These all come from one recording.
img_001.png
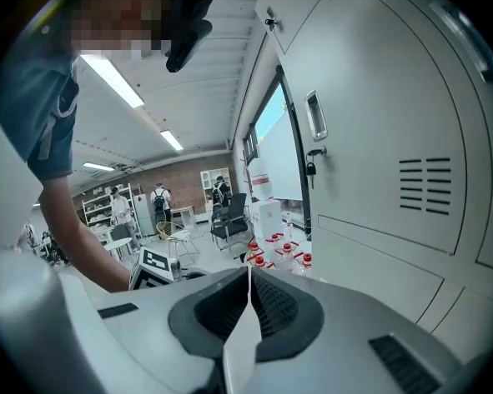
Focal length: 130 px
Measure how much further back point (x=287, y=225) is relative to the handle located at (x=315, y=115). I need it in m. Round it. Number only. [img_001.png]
1.5
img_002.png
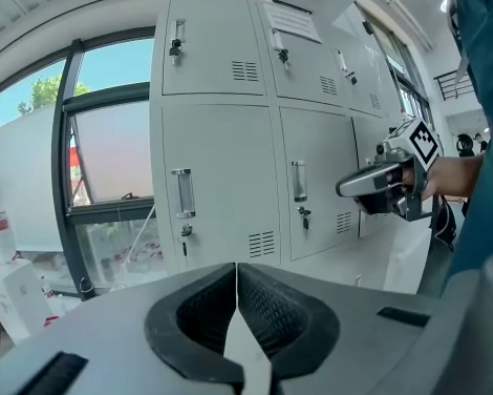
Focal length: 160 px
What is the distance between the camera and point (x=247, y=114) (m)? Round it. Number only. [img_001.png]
2.5
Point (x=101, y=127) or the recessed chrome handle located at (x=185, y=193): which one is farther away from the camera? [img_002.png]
point (x=101, y=127)
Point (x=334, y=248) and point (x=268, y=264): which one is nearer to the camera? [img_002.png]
point (x=268, y=264)
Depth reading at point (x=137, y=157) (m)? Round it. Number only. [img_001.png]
3.8
